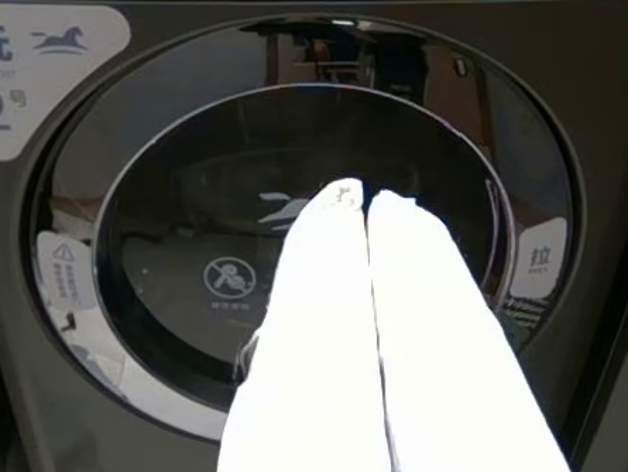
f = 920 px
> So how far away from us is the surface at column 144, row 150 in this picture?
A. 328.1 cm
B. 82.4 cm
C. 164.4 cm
B. 82.4 cm
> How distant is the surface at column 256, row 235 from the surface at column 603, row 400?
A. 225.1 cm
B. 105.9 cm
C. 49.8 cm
C. 49.8 cm
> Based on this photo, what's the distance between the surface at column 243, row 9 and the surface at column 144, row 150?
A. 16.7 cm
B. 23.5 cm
A. 16.7 cm
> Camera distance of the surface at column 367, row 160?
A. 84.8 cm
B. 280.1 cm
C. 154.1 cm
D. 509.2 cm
A. 84.8 cm
